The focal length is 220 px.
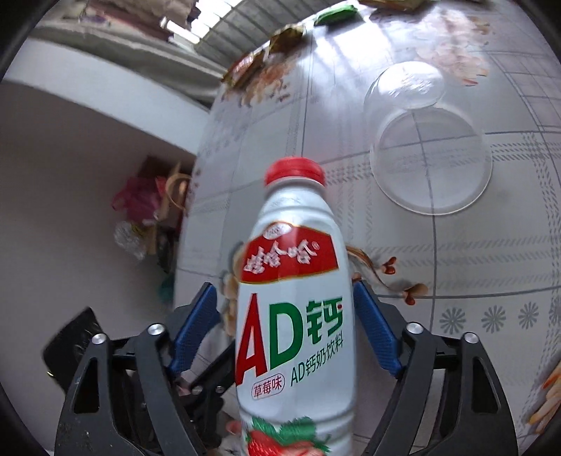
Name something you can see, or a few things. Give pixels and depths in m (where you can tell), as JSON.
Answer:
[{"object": "white drink bottle", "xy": [294, 315], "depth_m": 0.074}, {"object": "clear plastic cup", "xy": [427, 140]}]

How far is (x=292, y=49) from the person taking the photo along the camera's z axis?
242mm

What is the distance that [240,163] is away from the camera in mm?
229

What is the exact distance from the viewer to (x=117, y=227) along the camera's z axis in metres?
0.786

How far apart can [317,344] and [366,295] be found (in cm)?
3.6

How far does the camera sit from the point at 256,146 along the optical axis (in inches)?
8.59

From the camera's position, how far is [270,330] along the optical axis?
73mm

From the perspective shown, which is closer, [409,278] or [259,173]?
[409,278]

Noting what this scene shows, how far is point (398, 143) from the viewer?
11.5 centimetres

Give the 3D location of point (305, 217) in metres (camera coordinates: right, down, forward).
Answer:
(0.009, -0.006, 0.092)

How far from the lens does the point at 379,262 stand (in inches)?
4.29

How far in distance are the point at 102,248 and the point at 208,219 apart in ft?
3.656

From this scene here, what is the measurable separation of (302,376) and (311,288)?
3.4 centimetres

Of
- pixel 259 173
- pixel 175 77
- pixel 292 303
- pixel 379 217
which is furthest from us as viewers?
pixel 175 77

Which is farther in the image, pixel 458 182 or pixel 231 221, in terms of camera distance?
pixel 231 221

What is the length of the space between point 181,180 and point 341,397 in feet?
3.140

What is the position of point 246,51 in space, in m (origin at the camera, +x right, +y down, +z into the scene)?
(-0.368, -1.677, 1.471)

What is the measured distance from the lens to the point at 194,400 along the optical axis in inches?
3.04
